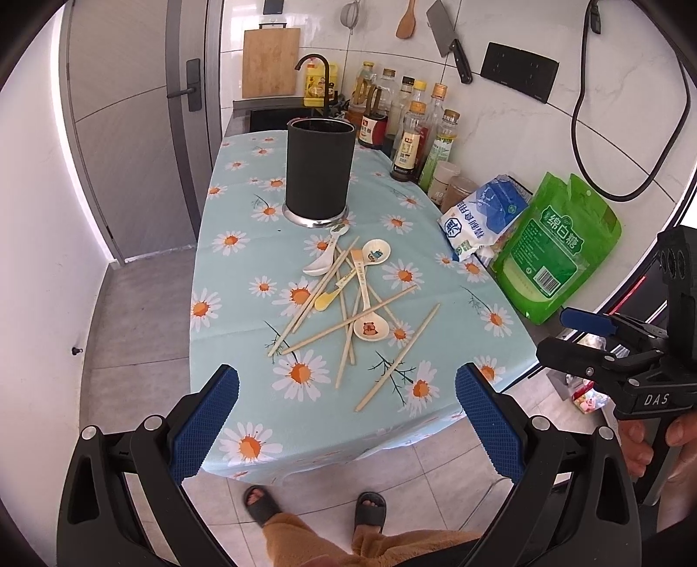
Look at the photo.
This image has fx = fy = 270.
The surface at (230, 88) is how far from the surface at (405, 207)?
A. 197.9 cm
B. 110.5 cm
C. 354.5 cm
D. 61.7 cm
B.
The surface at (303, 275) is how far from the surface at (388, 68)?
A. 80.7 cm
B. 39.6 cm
A.
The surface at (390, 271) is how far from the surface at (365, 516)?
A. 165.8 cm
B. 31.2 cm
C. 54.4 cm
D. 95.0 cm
D.
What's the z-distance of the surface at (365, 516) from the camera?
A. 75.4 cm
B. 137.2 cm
A.
